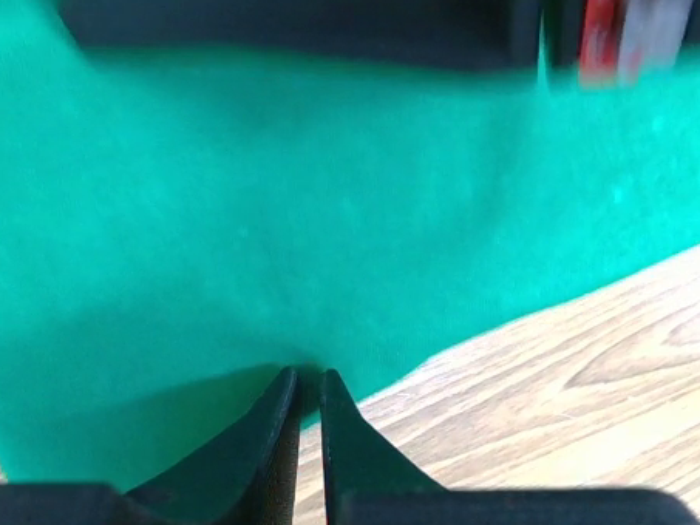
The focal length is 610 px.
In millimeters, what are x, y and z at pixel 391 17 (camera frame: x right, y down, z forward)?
(6, -35, 90)

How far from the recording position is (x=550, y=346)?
19.7cm

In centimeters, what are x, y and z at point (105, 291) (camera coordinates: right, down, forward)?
(-5.2, 0.6, 12.7)

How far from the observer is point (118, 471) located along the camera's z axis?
0.446 feet

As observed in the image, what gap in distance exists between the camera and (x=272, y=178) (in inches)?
5.40

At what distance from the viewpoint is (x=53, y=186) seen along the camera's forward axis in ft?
0.389

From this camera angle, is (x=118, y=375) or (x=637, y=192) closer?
(x=118, y=375)

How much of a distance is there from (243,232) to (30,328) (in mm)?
49

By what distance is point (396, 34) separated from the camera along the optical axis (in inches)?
3.49

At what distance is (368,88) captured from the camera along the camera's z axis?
0.142 m

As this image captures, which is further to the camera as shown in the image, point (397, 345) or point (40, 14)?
point (397, 345)

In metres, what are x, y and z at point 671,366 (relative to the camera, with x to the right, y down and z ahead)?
(0.120, 0.039, 0.225)

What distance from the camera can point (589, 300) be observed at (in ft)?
0.653

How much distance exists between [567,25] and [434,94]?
0.243 ft

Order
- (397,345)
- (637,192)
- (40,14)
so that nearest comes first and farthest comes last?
(40,14) < (397,345) < (637,192)

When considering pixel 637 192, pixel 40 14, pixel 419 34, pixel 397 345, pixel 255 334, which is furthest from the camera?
pixel 637 192

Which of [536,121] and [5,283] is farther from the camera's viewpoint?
[536,121]

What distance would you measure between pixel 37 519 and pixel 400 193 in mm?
128

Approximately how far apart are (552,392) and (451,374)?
0.043 metres

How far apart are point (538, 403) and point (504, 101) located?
100 mm

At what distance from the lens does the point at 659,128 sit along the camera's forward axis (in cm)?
18.3

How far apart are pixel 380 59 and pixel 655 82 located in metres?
0.124

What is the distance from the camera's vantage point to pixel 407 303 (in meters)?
0.161
